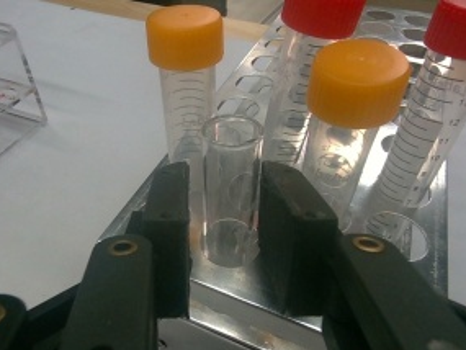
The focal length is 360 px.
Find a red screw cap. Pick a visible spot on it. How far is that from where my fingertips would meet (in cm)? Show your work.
Where the fingertips would meet: pixel (227, 217), depth ~ 11.2 cm
Red screw cap: pixel (321, 18), depth ~ 9.2 cm
Forward = object depth - fingertip depth = 9.2 - 11.2 = -2.0 cm
Right of the fingertips ~ 2.3 cm
Down from the fingertips ~ -5.3 cm
Straight-line distance = sqrt(forward**2 + right**2 + down**2) = sqrt((-2.0)**2 + 2.3**2 + (-5.3)**2) = 6.1 cm
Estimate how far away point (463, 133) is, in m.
0.269
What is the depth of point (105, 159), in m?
0.248
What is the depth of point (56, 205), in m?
0.219
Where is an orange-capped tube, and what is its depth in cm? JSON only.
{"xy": [362, 69], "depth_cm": 7.5}
